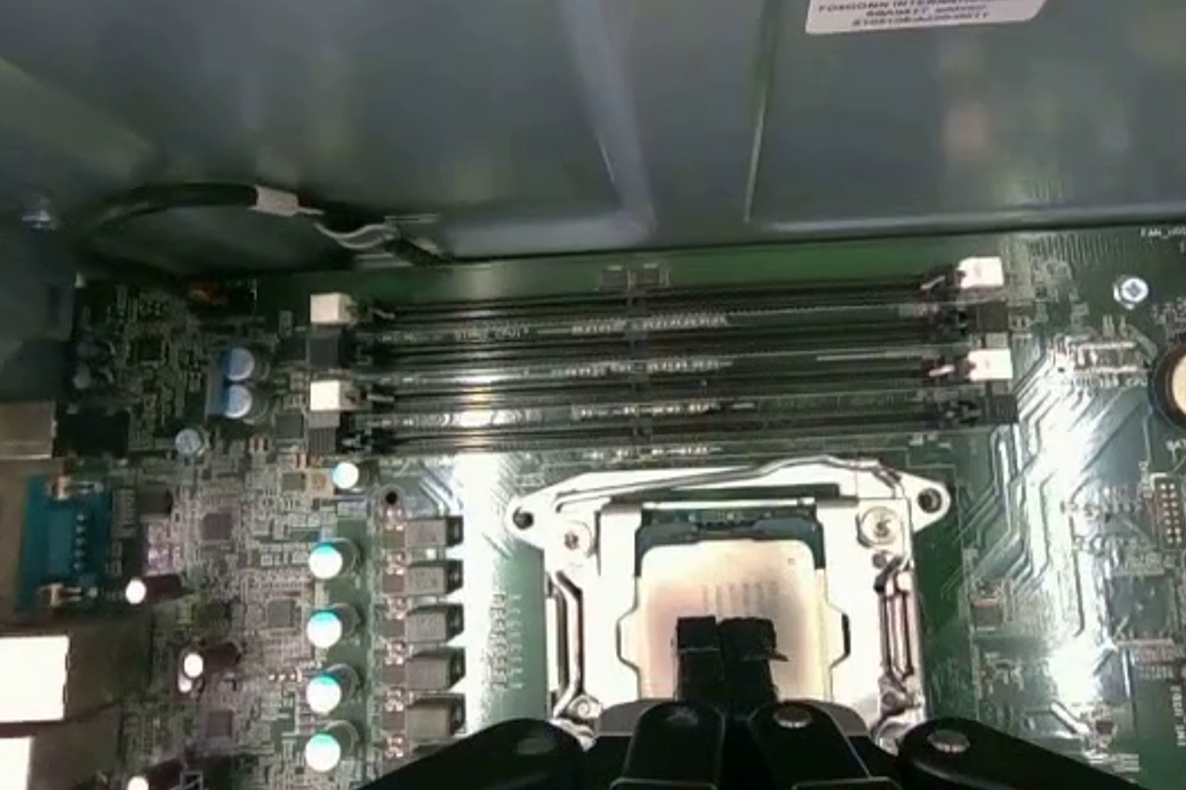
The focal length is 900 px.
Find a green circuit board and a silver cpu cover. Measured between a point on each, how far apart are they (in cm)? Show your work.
Green circuit board: at (1124, 552), depth ≈ 20.2 cm
Silver cpu cover: at (797, 543), depth ≈ 19.8 cm
Offset in the image plane ≈ 7.5 cm
Depth offset = 20.2 - 19.8 = 0.4 cm
Total distance = sqrt(offset in the image plane^2 + depth offset^2) = sqrt(7.5^2 + 0.4^2) = 7.5 cm
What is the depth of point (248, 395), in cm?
21.0
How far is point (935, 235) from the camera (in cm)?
21.5
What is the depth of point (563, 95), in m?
0.138
